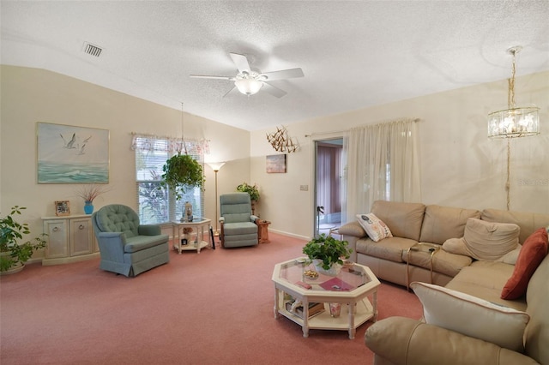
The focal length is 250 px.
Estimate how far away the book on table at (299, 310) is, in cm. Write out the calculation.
Edges: (285, 306), (324, 309)
Real size: about 35.4 cm
Apparent size = sqrt((324 - 285)^2 + (309 - 306)^2) = 39 px
Distance from the camera = focal length * real size / apparent size = 250 * 35.4 / 39 = 226.9 cm
